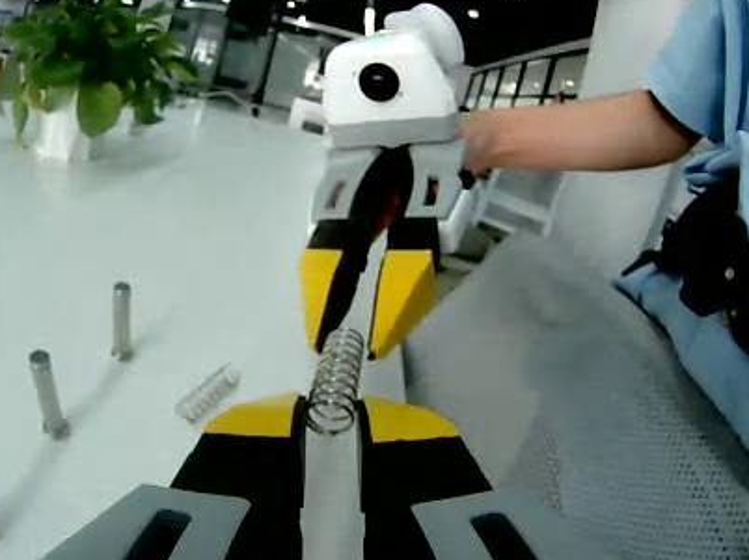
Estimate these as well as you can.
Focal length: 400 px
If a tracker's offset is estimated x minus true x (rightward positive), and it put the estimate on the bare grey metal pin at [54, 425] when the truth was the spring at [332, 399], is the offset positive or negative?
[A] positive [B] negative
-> B
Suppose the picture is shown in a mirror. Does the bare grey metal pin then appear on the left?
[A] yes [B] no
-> B
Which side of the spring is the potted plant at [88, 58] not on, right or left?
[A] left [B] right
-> B
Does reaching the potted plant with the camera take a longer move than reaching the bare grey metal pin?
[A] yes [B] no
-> A
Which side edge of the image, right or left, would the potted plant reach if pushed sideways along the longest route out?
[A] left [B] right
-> B
